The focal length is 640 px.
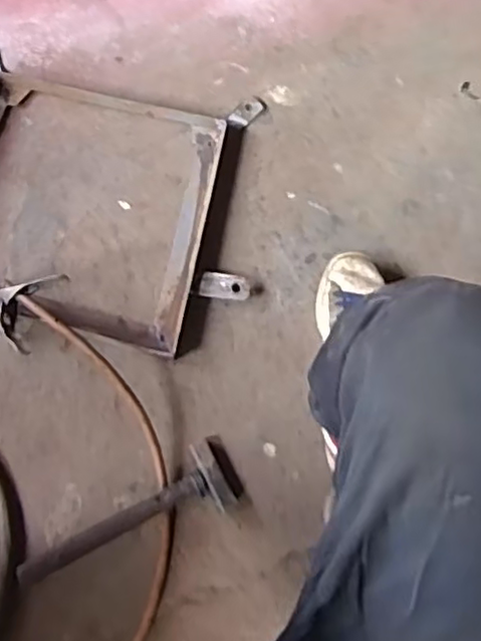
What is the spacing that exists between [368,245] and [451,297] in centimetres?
55.9

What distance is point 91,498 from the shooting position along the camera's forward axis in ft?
2.819

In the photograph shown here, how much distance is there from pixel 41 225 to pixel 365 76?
586 mm

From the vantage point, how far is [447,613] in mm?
440

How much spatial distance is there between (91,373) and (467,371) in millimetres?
583

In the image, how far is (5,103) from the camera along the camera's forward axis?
0.952 metres

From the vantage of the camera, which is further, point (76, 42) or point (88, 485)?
point (76, 42)

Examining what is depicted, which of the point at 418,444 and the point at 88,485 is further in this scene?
the point at 88,485

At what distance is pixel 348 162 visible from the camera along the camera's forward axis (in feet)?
3.302

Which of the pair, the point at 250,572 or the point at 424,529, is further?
the point at 250,572

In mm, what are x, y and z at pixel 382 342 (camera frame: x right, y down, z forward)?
(88, 9, 453)

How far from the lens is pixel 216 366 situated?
0.912 meters

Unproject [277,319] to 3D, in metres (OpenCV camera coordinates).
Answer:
(0.047, -0.008, 0.944)

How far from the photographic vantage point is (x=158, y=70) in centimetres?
100.4

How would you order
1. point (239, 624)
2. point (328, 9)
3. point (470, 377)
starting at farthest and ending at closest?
point (328, 9), point (239, 624), point (470, 377)

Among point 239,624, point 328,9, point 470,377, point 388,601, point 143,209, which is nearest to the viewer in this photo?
point 470,377

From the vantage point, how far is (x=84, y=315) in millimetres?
901

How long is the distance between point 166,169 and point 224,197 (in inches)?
3.96

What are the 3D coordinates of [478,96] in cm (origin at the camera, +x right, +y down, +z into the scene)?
(38.5, -36.8, 106.4)

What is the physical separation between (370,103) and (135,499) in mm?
687

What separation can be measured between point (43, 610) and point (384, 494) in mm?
541

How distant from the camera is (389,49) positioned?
1.069m

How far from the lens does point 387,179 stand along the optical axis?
1004mm
